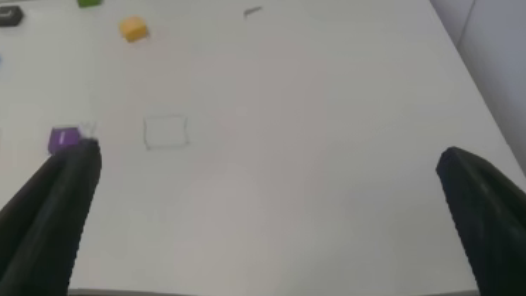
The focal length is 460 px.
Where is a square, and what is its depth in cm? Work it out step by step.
Position in the image: (166, 128)
Edges: (144, 133), (186, 131)
Apparent size = √((186 − 144)² + (133 − 131)²) = 42 px
Actual size ≈ 4.9 cm
Depth = focal length × actual size ÷ apparent size = 460 × 4.9 ÷ 42 = 53.7 cm
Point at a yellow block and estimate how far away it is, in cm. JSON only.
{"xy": [133, 29], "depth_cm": 61.4}
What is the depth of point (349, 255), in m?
0.421
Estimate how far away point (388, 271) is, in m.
0.410
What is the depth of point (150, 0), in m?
0.676
